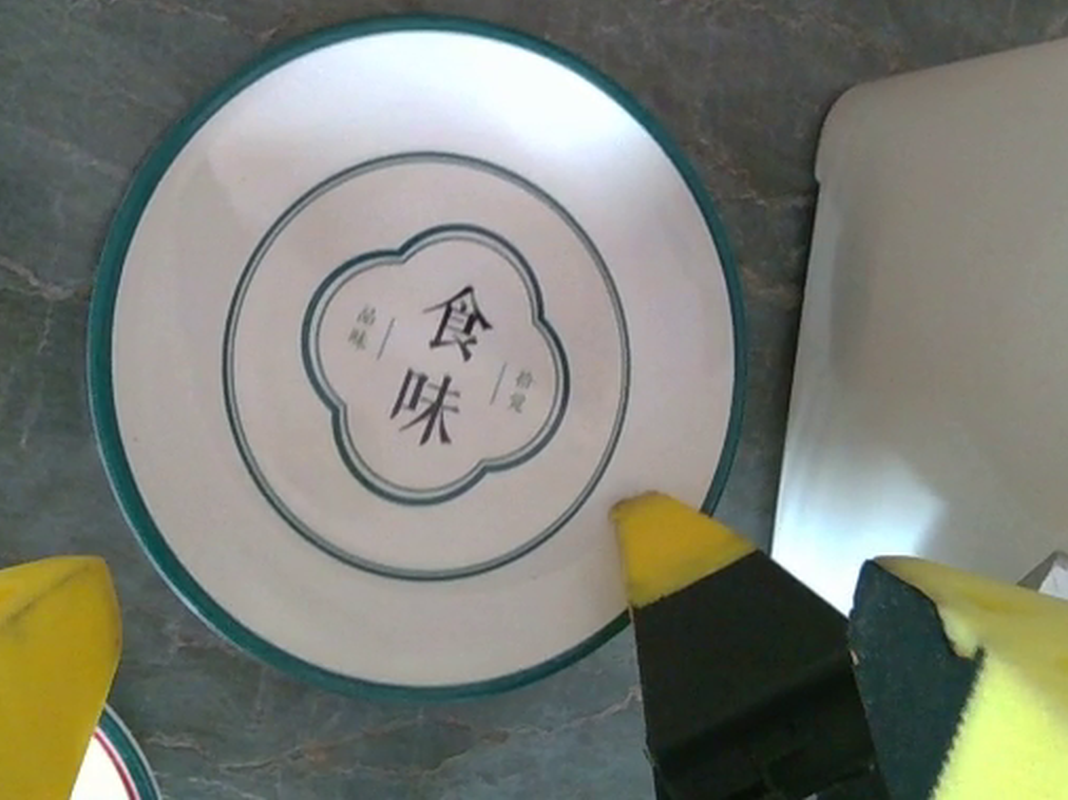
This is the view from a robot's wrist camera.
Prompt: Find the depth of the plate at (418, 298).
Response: approx. 9.3 inches

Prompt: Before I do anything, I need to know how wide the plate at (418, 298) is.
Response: approx. 7.2 inches

